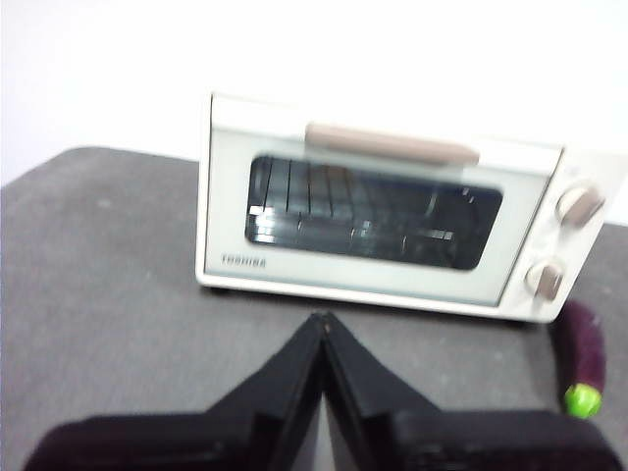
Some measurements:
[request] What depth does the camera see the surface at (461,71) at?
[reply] 28.0 inches
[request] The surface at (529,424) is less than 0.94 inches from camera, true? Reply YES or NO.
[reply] NO
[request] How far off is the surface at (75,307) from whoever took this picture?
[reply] 15.8 inches
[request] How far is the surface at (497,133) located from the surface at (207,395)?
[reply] 12.0 inches
